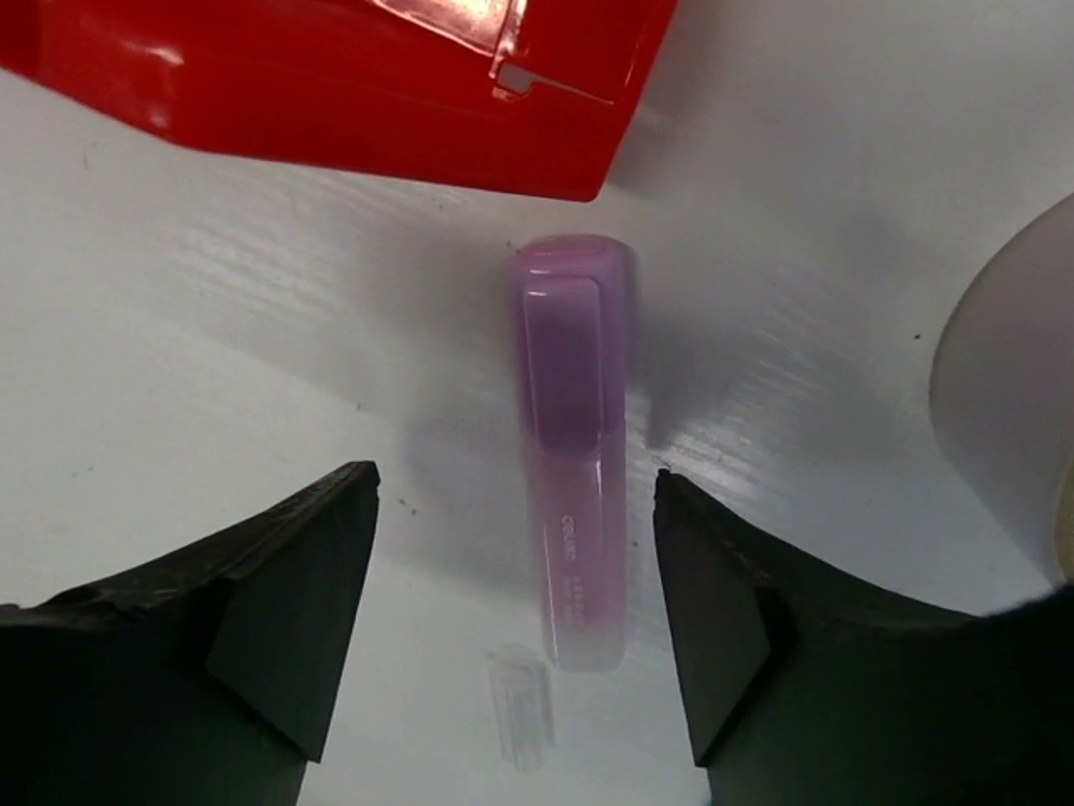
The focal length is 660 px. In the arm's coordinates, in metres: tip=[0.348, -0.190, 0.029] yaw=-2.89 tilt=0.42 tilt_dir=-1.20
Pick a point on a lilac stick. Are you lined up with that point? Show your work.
Lilac stick: pixel (574, 440)
Where the gripper would land: (516, 446)
Error right in the picture ≈ 0.014 m
Error up in the picture ≈ 0.008 m
Picture right, in the arm's axes = (cos(yaw), sin(yaw)) = (cos(-2.89), sin(-2.89)) = (-0.969, -0.249)
Picture up, in the arm's axes = (-sin(yaw), cos(yaw)) = (0.249, -0.969)
Move = error right * picture right + error up * picture up = 0.014 * (-0.969, -0.249) + 0.008 * (0.249, -0.969) = (-0.012, -0.011) m
Goal = tip + move = (0.348, -0.190) + (-0.012, -0.011) = (0.336, -0.201) m
Distance to move = sqrt((-0.012)^2 + (-0.011)^2) = 0.016 m
Lined up (within 0.02 m)? 0.016 < 0.02, so yes
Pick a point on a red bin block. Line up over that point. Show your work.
Red bin block: pixel (336, 101)
Where the gripper would land: (516, 446)
Error right in the picture ≈ -0.013 m
Error up in the picture ≈ 0.080 m
Picture right, in the arm's axes = (cos(yaw), sin(yaw)) = (cos(-2.89), sin(-2.89)) = (-0.969, -0.249)
Picture up, in the arm's axes = (-sin(yaw), cos(yaw)) = (0.249, -0.969)
Move = error right * picture right + error up * picture up = -0.013 * (-0.969, -0.249) + 0.080 * (0.249, -0.969) = (0.033, -0.074) m
Goal = tip + move = (0.348, -0.190) + (0.033, -0.074) = (0.381, -0.264) m
Distance to move = sqrt(0.033^2 + (-0.074)^2) = 0.081 m
Lined up before moving (within 0.02 m)? 0.081 >= 0.02, so no
